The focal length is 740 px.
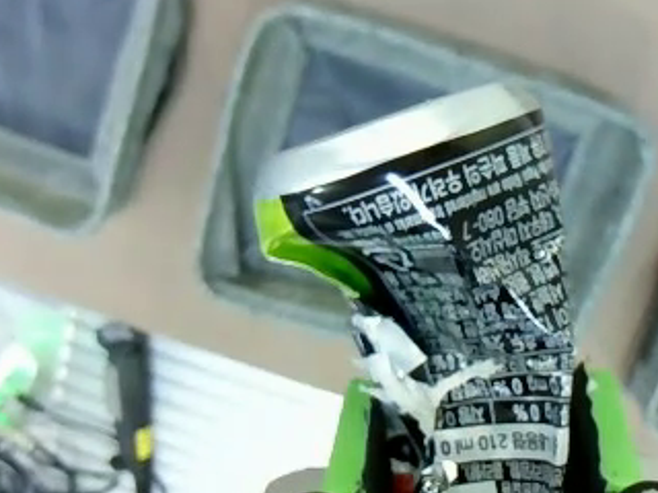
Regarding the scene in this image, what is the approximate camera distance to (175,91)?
0.573m

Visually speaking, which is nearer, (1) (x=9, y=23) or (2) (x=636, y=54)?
(2) (x=636, y=54)

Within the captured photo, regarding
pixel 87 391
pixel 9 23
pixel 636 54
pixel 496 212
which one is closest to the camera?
pixel 496 212

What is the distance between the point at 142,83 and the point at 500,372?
17.44 inches

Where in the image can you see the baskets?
(243,181)

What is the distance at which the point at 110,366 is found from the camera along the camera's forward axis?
0.798 metres

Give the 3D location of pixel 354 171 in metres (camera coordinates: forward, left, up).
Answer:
(0.107, -0.004, 0.011)

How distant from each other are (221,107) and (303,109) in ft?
0.217

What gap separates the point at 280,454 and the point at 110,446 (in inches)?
8.12

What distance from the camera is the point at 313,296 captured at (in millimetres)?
579

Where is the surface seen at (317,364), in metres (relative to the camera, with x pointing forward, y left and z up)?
(0.644, 0.011, -0.102)

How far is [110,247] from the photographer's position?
2.059 ft

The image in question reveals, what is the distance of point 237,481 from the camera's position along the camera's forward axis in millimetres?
876

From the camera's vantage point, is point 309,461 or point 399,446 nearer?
point 399,446

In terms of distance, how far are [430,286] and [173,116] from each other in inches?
19.62

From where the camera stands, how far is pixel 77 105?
0.582 metres

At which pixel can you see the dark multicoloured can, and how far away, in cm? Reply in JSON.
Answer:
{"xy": [447, 257], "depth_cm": 11.1}

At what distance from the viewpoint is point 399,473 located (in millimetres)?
128

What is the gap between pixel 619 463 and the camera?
10.7 cm
